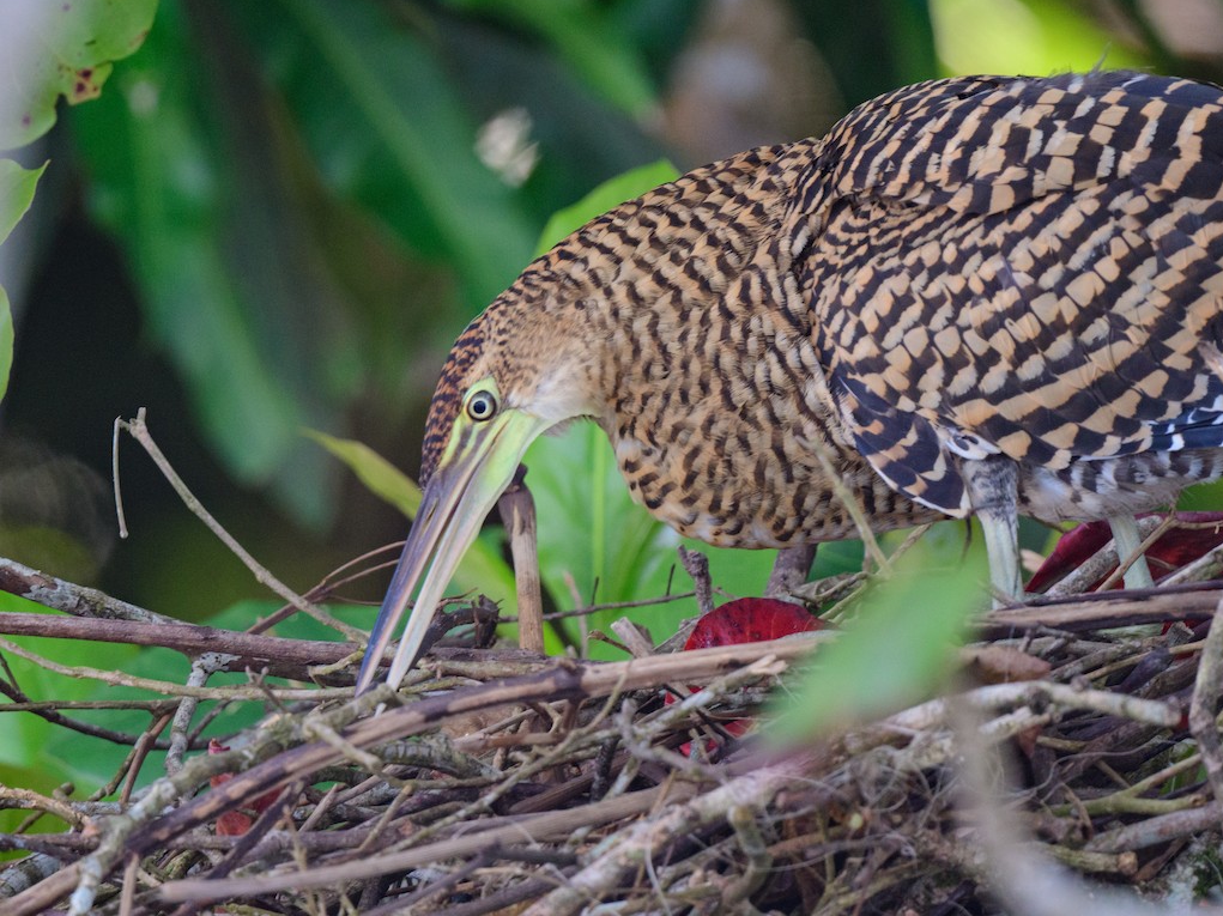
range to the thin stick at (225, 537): 65.7 cm.
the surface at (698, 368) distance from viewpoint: 75.0 cm.
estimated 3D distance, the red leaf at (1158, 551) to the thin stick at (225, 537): 30.8 cm.
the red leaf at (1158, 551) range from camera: 74.0 cm.
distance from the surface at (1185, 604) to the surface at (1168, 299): 12.3 cm.
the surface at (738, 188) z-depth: 79.1 cm.
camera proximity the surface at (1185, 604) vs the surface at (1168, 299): The surface at (1185, 604).
